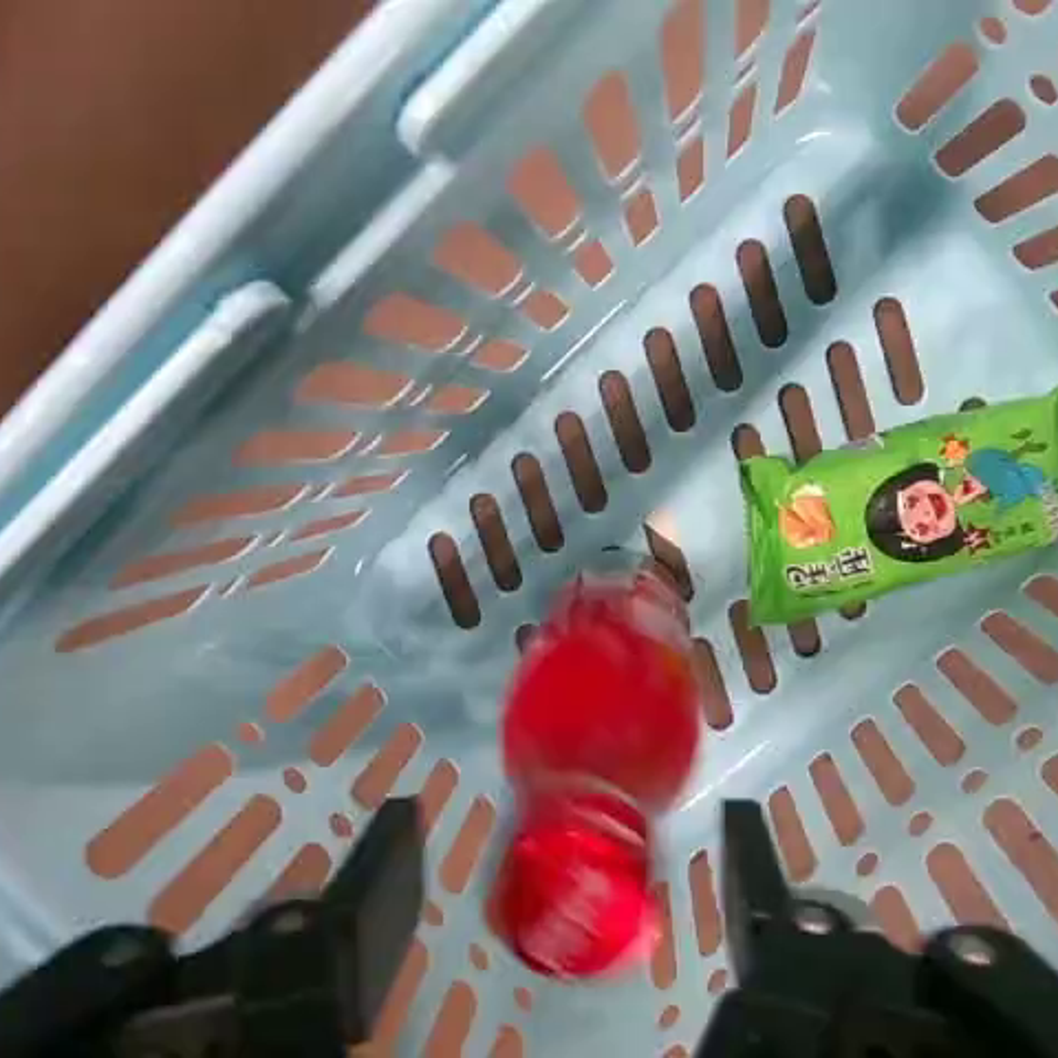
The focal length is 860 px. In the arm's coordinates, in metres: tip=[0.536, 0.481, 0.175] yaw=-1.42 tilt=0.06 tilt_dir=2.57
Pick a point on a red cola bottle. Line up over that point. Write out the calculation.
Red cola bottle: at (591, 741)
Where the gripper would land: (575, 831)
Offset right in the picture ≈ 0.000 m
Offset up in the picture ≈ 0.000 m
Picture right, in the arm's axes = (cos(yaw), sin(yaw)) = (cos(-1.42), sin(-1.42)) = (0.150, -0.989)
Picture up, in the arm's axes = (-sin(yaw), cos(yaw)) = (0.989, 0.150)
Move = offset right · picture right + offset up · picture up = 0.000 · (0.150, -0.989) + 0.000 · (0.989, 0.150) = (0.000, 0.000) m
New position = tip + move = (0.536, 0.481) + (0.000, 0.000) = (0.536, 0.481) m
Length of the move = √(0.000² + 0.000²) = 0.000 m
Lined up to begin with (within 0.02 m)? 0.000 < 0.02, so yes
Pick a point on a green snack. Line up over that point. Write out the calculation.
Green snack: at (924, 505)
Where the gripper would land: (575, 831)
Offset right in the picture ≈ 0.101 m
Offset up in the picture ≈ 0.042 m
Picture right, in the arm's axes = (cos(yaw), sin(yaw)) = (cos(-1.42), sin(-1.42)) = (0.150, -0.989)
Picture up, in the arm's axes = (-sin(yaw), cos(yaw)) = (0.989, 0.150)
Move = offset right · picture right + offset up · picture up = 0.101 · (0.150, -0.989) + 0.042 · (0.989, 0.150) = (0.057, -0.094) m
New position = tip + move = (0.536, 0.481) + (0.057, -0.094) = (0.593, 0.387) m
Length of the move = √(0.057² + (-0.094)²) = 0.110 m
Lined up to begin with (within 0.02 m)? 0.110 ≥ 0.02, so no
